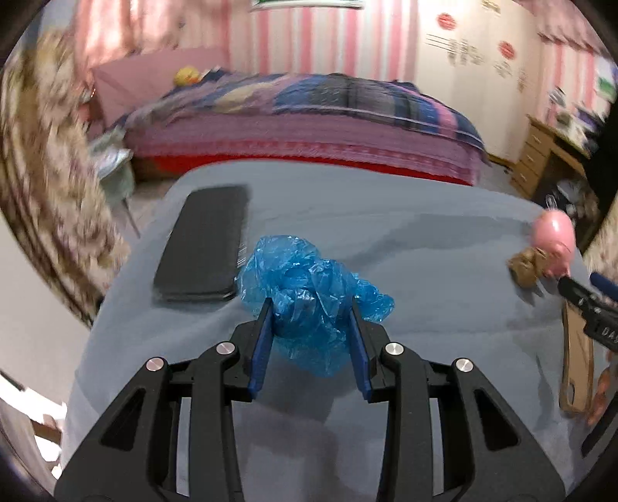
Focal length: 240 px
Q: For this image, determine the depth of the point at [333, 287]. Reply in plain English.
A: The point at [333, 287] appears at a camera distance of 11.5 cm.
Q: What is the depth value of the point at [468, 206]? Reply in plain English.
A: The estimated depth of the point at [468, 206] from the camera is 27.9 cm.
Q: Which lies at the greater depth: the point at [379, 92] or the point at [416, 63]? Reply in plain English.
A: Of the point at [379, 92] and the point at [416, 63], the one farther from the camera is the point at [416, 63].
